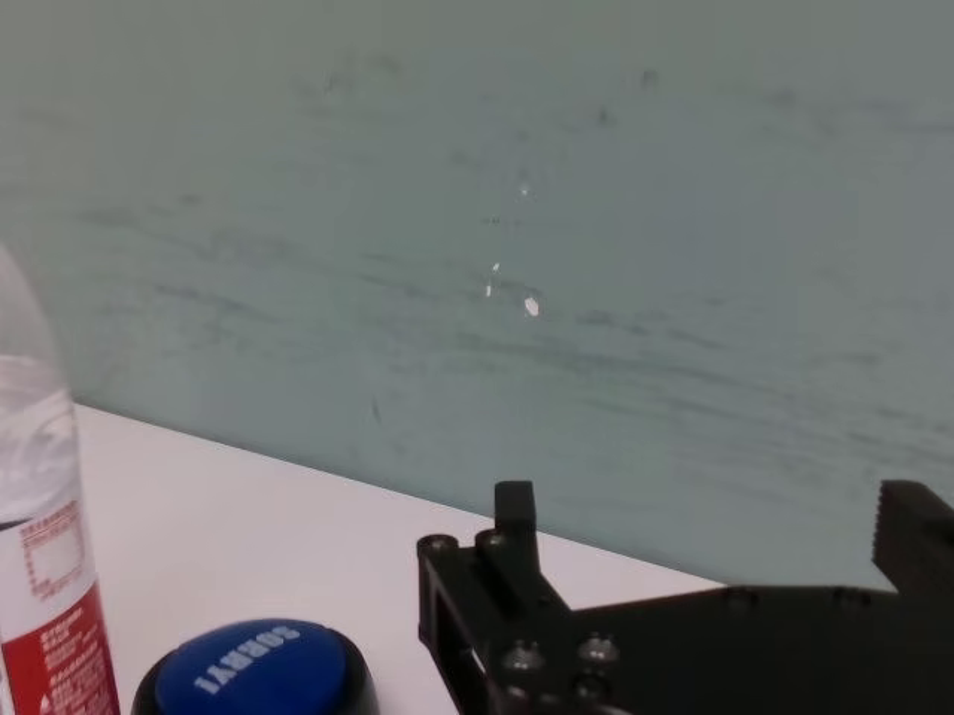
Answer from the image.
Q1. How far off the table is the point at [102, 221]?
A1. 5.6 in

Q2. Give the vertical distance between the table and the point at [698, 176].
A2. 7.6 in

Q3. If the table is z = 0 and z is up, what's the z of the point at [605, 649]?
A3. 7.0 in

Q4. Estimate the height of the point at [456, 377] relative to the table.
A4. 3.0 in

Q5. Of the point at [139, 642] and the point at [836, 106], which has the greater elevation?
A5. the point at [836, 106]

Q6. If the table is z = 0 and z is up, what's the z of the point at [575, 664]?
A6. 7.0 in

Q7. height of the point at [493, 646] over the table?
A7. 7.0 in

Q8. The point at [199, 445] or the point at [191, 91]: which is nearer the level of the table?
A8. the point at [199, 445]

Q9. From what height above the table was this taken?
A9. 9.6 in

